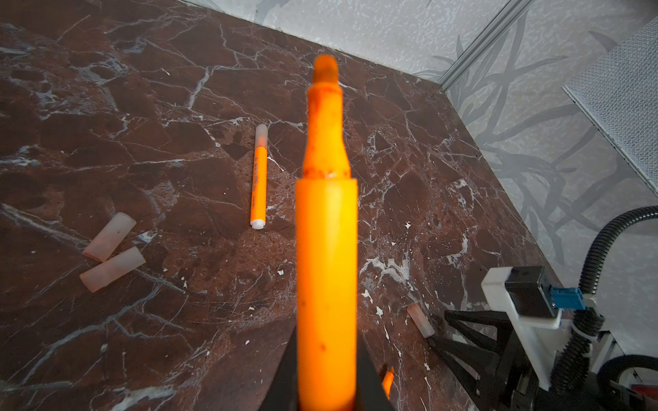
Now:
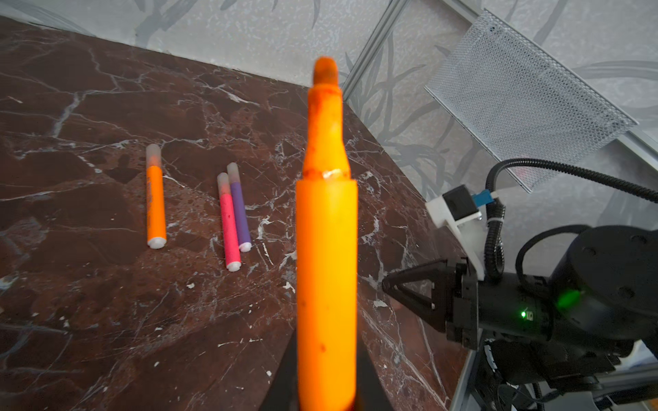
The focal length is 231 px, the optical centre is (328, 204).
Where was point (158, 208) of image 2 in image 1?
[261, 189]
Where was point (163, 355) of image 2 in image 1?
[253, 335]
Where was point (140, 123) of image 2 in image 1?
[252, 101]
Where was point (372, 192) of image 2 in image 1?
[463, 205]
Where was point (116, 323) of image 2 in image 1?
[220, 294]
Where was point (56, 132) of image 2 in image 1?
[190, 104]
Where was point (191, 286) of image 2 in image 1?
[281, 273]
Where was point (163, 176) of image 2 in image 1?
[268, 157]
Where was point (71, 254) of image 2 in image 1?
[193, 221]
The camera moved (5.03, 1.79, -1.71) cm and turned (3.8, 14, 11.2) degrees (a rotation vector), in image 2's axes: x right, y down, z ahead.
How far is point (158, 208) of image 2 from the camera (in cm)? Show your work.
In image 1: (261, 189)
Lens distortion: small
Without the rotation = (261, 189) rotated by (-3.8, -14, -11.2) degrees = (194, 224)
Parallax in x = 194 − 158 = 36 px
Pixels from centre = 194 − 328 = -134 px
Depth = (focal length × move right − pixels from centre × move ahead) ÷ parallax = (231 × 5.03 − (-134) × (-1.71)) ÷ 36 = (1161.93 − 229.14) ÷ 36 = 932.79 ÷ 36 = 25.9 cm
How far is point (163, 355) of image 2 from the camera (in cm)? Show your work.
In image 1: (253, 335)
Lens distortion: small, but non-square pixels can throw off triangulation
Depth ≈ 19.6 cm
